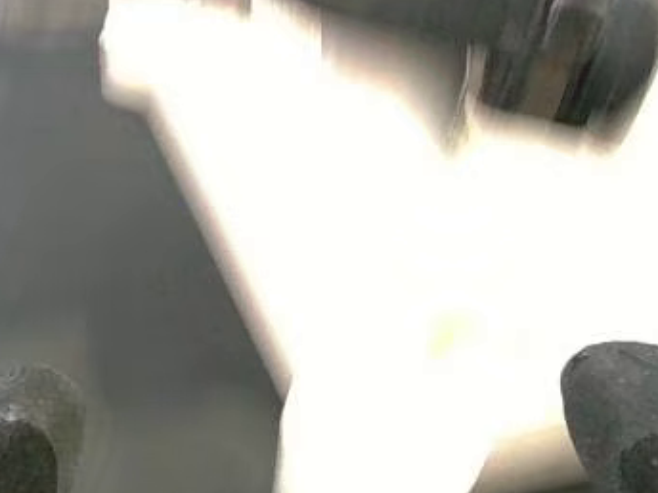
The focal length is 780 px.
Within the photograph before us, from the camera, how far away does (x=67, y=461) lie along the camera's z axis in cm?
9.0

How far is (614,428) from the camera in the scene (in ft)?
0.292

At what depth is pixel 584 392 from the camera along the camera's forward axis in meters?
0.098

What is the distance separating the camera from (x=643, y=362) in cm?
9.1

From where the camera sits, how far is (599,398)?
9.4 cm
